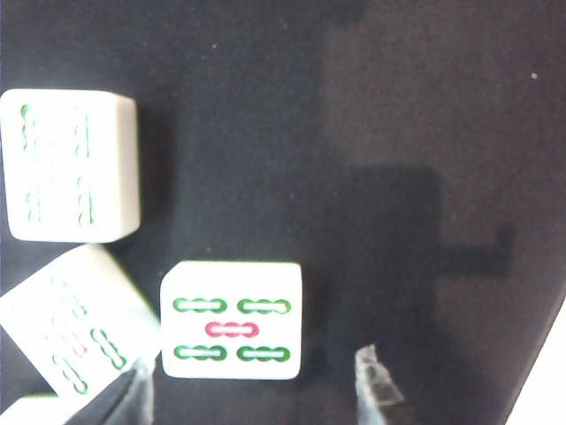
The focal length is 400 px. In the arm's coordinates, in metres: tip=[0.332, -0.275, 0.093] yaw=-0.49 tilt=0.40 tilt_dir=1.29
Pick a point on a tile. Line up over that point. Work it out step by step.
Tile: pixel (233, 319)
Going straight down, the gripper lands at: (272, 315)
Offset right in the picture ≈ -0.012 m
Offset up in the picture ≈ -0.002 m
Picture right, in the arm's axes = (cos(yaw), sin(yaw)) = (cos(-0.49), sin(-0.49)) = (0.882, -0.471)
Picture up, in the arm's axes = (-sin(yaw), cos(yaw)) = (0.471, 0.882)
Move = offset right * picture right + offset up * picture up = -0.012 * (0.882, -0.471) + (-0.002) * (0.471, 0.882) = (-0.012, 0.004) m
Target = tip + move = (0.332, -0.275) + (-0.012, 0.004) = (0.320, -0.271) m
Distance to move = sqrt((-0.012)^2 + 0.004^2) = 0.013 m
Lined up already (within 0.02 m)? 0.013 < 0.02, so yes
